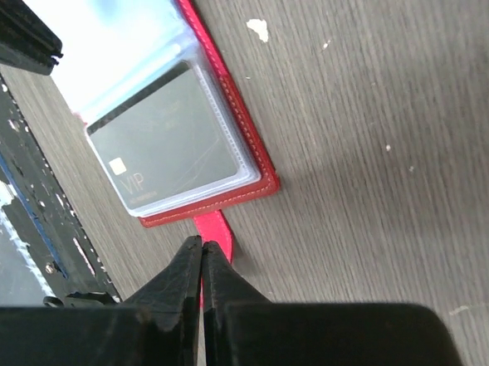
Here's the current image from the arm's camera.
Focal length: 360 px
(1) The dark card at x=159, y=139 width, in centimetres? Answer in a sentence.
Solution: The dark card at x=159, y=139 measures 5.4 cm across.
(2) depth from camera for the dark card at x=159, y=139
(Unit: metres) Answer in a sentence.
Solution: The dark card at x=159, y=139 lies at roughly 0.179 m from the camera.
